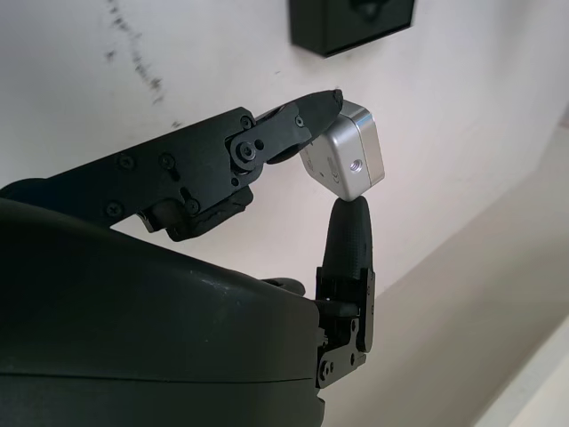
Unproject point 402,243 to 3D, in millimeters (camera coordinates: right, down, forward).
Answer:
(205, 54, 650)

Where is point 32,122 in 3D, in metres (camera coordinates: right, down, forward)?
(-0.144, -0.051, 0.192)

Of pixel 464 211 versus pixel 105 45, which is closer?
pixel 105 45

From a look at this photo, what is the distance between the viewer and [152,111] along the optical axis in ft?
0.742

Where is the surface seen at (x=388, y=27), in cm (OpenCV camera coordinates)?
(7.0, -13.6, 25.1)

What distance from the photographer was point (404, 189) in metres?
0.519

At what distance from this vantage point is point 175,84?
0.224 m

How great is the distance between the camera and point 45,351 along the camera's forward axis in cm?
4.6

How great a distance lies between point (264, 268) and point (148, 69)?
0.846ft

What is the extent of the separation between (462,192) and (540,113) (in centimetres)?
20.5

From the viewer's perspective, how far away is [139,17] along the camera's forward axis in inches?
7.54

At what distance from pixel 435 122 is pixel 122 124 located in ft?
1.247

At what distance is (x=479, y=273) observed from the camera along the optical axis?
835mm

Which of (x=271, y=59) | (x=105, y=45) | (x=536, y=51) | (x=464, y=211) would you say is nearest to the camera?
(x=105, y=45)

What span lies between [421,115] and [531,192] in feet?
2.144

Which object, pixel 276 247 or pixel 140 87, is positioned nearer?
pixel 140 87

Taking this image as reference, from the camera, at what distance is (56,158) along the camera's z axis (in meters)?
0.210

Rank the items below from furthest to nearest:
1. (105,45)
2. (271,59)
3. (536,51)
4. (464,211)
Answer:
(464,211) > (536,51) > (271,59) > (105,45)

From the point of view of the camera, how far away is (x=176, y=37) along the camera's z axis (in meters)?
0.208

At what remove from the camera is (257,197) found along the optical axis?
0.332 m

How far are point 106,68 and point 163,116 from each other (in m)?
0.044

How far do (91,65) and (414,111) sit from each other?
1.111 feet
